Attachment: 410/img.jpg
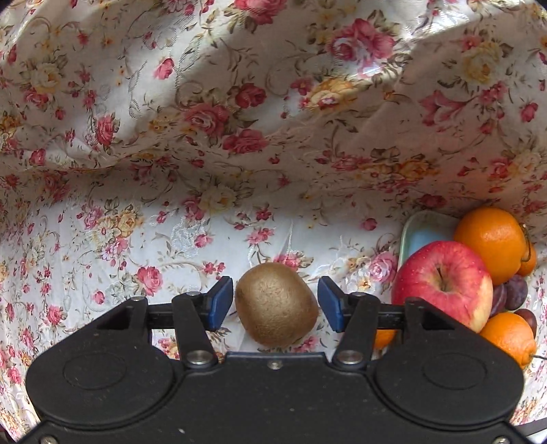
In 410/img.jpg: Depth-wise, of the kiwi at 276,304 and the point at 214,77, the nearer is the point at 214,77.
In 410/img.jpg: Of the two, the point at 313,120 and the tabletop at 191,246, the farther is the tabletop at 191,246.
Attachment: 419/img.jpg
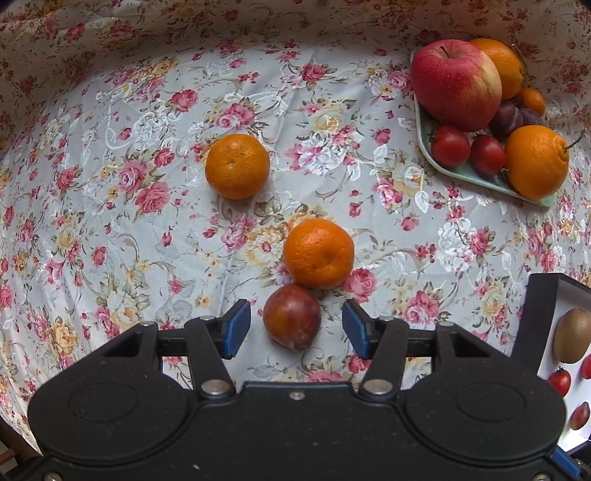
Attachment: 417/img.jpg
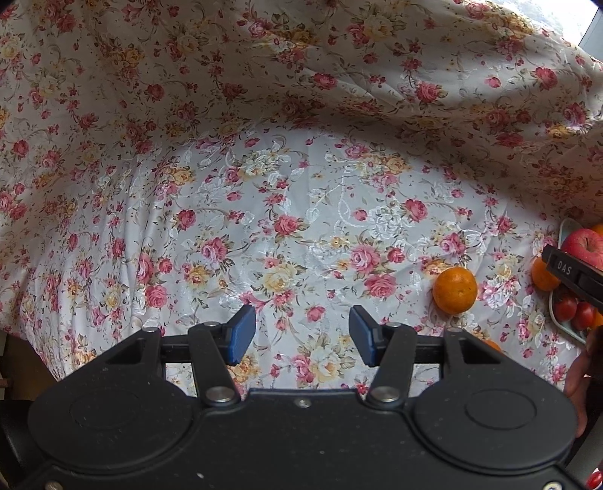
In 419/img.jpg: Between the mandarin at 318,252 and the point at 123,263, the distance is 5.8 inches.
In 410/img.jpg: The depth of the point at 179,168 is 8.4 inches.
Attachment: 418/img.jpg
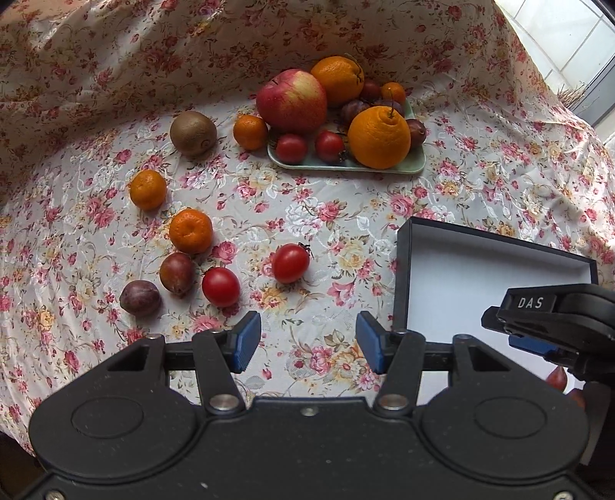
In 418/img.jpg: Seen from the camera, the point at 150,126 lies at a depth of 12.6 inches.
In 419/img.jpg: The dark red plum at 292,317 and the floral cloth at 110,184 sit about 7.1 inches from each other.
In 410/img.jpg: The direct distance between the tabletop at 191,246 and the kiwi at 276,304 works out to 3.5 inches.
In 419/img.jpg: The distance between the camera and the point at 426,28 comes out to 7.5 inches.
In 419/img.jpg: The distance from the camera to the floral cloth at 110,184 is 7.4 inches.
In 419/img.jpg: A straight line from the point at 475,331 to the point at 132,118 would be 13.7 inches long.
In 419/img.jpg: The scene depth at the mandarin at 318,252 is 6.1 inches.
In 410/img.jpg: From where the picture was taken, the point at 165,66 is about 4.3 inches away.
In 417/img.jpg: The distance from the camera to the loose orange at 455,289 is 8.6 inches.
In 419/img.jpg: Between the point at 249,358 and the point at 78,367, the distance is 5.2 inches.
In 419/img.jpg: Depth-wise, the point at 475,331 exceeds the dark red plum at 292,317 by 1.3 inches.
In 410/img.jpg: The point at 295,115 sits 5.0 inches from the camera.
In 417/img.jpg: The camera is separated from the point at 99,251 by 11.3 inches.
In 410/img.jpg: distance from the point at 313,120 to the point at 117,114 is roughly 5.0 inches
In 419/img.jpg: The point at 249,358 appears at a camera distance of 6.9 inches.
